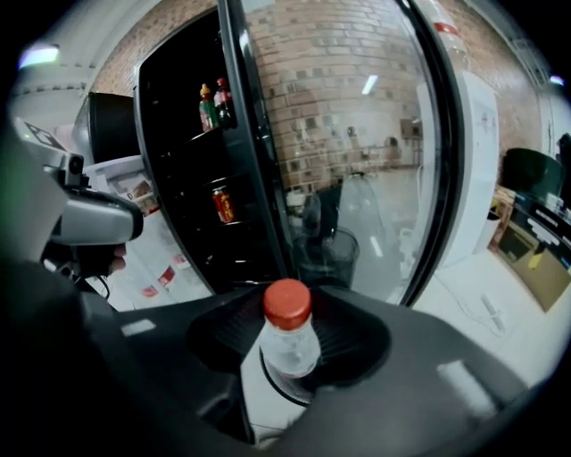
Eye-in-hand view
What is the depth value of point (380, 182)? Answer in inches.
It's about 23.9in away.
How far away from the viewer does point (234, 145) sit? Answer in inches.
Its depth is about 20.5in.
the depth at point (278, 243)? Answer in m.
Depth: 0.255m.
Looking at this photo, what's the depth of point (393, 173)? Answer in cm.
Its depth is about 57.9cm.
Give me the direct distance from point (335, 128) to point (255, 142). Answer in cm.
Approximately 53.7cm.
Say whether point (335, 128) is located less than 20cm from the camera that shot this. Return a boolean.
False
